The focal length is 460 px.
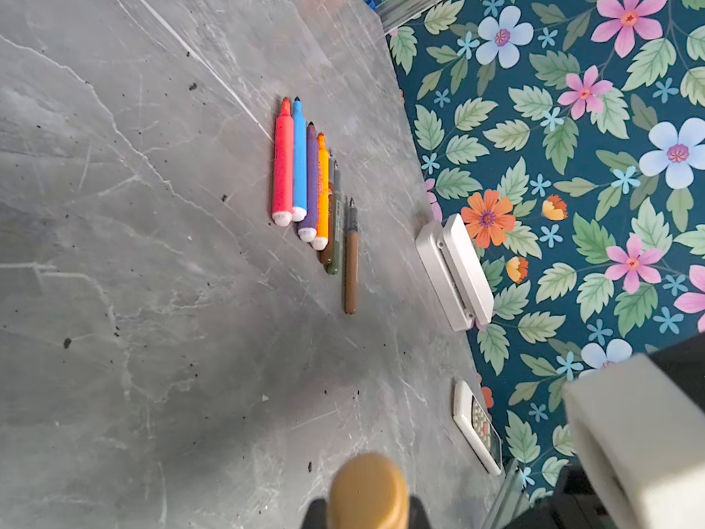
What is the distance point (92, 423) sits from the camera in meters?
0.21

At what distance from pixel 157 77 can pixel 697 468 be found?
327 mm

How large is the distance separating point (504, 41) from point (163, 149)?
0.61m

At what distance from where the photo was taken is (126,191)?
259 millimetres

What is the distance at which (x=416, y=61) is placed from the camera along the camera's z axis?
78.7 centimetres

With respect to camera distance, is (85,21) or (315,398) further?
(315,398)

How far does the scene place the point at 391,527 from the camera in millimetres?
73

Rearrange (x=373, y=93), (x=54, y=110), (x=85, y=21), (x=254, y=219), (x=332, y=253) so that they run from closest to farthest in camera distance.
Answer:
(x=54, y=110) → (x=85, y=21) → (x=254, y=219) → (x=332, y=253) → (x=373, y=93)

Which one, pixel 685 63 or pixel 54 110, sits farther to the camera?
pixel 685 63

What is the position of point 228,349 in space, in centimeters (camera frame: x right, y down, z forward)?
(-7.8, 5.0, 29.0)

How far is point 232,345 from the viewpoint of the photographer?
0.29 m

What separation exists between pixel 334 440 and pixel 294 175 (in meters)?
0.20

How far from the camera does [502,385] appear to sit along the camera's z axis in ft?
2.41

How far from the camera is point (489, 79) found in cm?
72.7

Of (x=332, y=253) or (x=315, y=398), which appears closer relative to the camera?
(x=315, y=398)

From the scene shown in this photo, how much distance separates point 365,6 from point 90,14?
513 millimetres

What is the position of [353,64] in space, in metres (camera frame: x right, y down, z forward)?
(0.002, -0.245, 0.597)

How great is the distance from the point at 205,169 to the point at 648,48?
632mm

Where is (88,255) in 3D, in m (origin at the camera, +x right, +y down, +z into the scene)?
(-0.131, -0.004, 0.232)

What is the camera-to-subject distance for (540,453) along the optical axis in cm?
70.8

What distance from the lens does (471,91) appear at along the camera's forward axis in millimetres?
741

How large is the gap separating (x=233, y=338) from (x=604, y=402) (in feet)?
0.78

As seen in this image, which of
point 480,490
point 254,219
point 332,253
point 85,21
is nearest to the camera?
point 85,21
